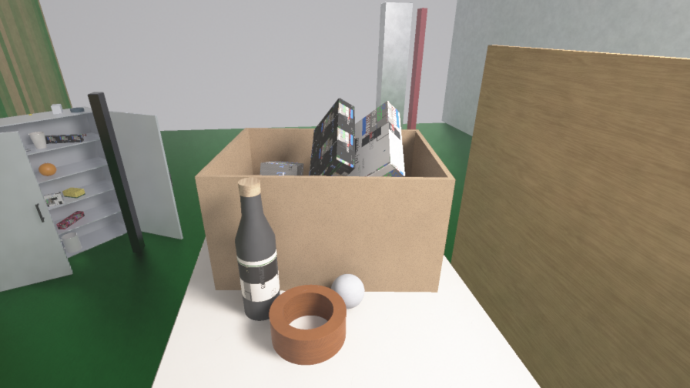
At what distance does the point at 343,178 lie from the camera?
53.9 cm

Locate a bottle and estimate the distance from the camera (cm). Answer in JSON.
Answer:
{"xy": [256, 253], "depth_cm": 51.1}

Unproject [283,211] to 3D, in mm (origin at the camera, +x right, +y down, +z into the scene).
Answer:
(-98, 28, 563)

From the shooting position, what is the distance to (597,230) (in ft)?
2.240

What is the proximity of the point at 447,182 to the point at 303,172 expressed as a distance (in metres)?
0.401

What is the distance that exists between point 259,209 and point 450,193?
29.3 cm

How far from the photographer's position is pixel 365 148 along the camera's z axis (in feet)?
2.083

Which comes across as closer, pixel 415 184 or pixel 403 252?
pixel 415 184

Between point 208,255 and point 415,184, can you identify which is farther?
point 208,255

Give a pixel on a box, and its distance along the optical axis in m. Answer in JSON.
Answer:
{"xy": [379, 144], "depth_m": 0.610}

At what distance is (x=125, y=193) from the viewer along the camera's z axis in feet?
6.885

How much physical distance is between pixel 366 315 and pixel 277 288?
0.153 metres

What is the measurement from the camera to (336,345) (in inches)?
19.79

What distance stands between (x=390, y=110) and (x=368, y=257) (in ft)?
0.910

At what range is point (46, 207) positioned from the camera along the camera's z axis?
6.143 ft

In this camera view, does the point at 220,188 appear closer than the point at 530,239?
Yes

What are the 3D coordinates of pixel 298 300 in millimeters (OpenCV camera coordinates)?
(-74, 169, 557)

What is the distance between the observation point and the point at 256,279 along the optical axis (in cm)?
53.0

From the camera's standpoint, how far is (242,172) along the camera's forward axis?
75.9 centimetres
